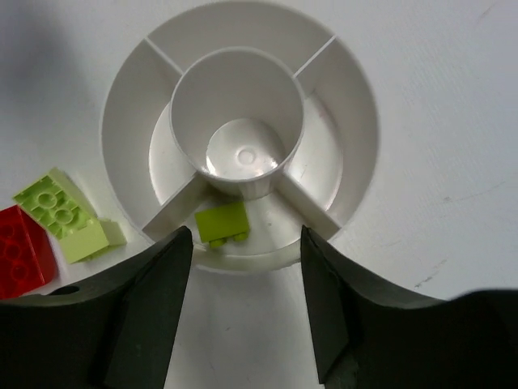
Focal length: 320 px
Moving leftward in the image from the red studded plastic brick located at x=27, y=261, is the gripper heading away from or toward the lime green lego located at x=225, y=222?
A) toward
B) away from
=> B)
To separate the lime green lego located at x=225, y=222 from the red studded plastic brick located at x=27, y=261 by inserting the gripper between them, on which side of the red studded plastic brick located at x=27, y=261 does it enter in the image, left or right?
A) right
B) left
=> A)
